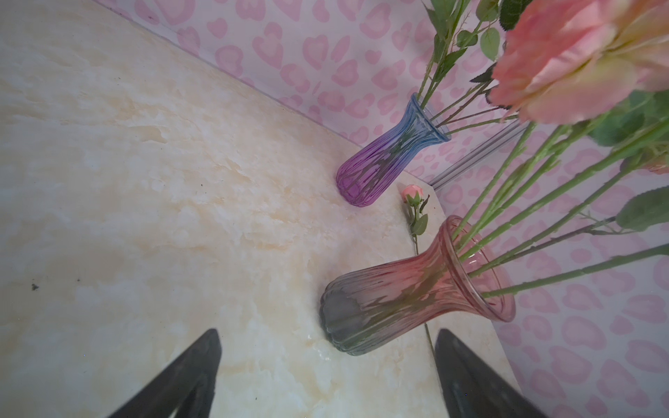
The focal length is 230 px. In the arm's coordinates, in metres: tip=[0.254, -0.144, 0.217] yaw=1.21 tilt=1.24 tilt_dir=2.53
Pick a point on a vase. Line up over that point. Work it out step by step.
Vase: at (373, 169)
Spot straight below the gripper: (193, 387)
Gap right in the picture: about 0.202 m
Gap up in the picture: about 0.332 m
Picture right, in the arm's axes = (cos(yaw), sin(yaw)) = (cos(1.21), sin(1.21)) = (0.353, 0.936)
Picture up, in the arm's axes = (-sin(yaw), cos(yaw)) = (-0.936, 0.353)
Move = gap right * picture right + gap up * picture up = 0.202 * (0.353, 0.936) + 0.332 * (-0.936, 0.353) = (-0.239, 0.306) m
Target = tip + move = (0.254, -0.144) + (-0.239, 0.306) = (0.015, 0.162) m
Distance to move = sqrt((-0.239)^2 + 0.306^2) = 0.388 m
Lined up already (within 0.02 m)? 0.388 >= 0.02, so no
